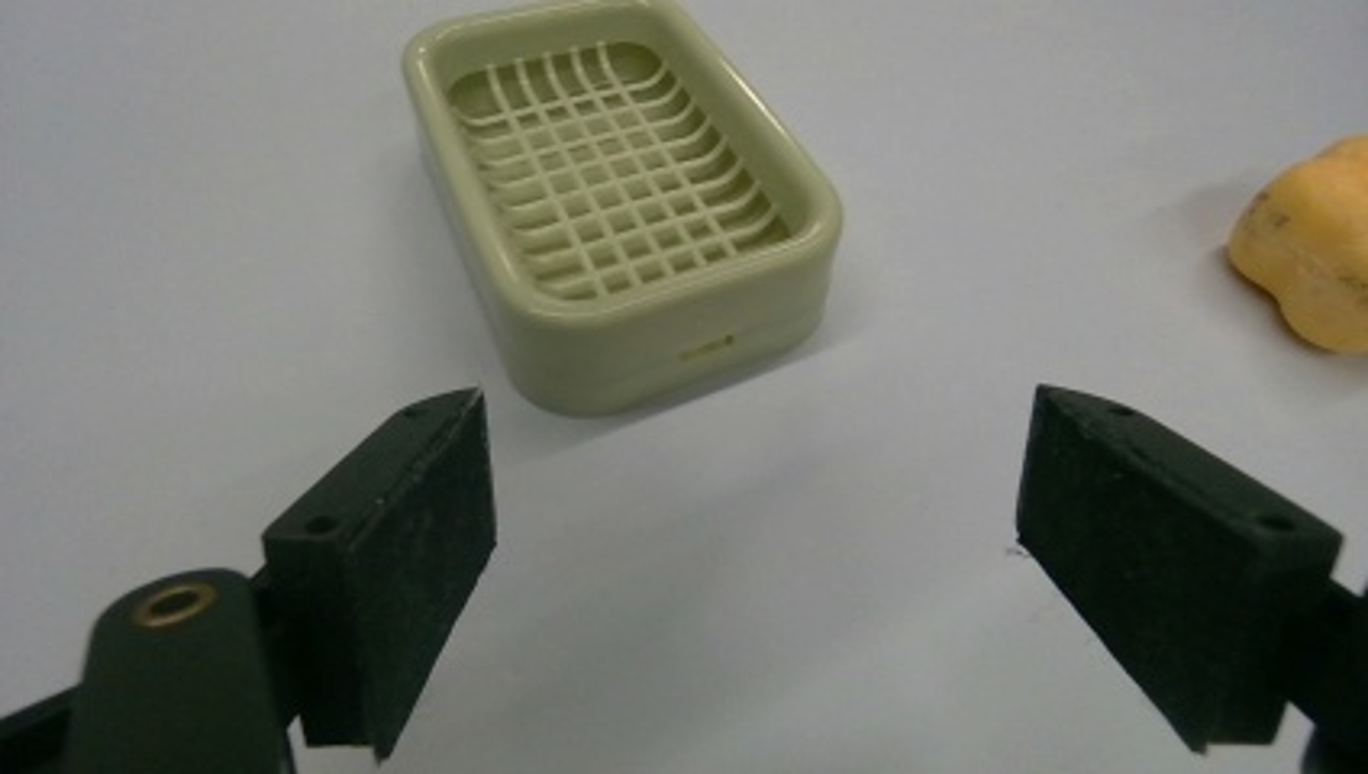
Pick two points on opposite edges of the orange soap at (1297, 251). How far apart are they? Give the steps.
Real size ≈ 4.6 cm
Endpoints: (1297, 162), (1297, 337)
Apparent size = 337 - 162 = 175 px
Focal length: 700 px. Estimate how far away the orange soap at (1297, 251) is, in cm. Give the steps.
Depth = focal length · real size / apparent size = 700 · 4.6 / 175 = 18.4 cm
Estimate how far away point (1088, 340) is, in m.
0.19
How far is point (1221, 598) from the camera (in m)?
0.07
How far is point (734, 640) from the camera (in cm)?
13.9
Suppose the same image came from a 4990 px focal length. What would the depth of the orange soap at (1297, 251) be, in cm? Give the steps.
Depth = focal length · real size / apparent size = 4990 · 4.6 / 175 = 131.2 cm
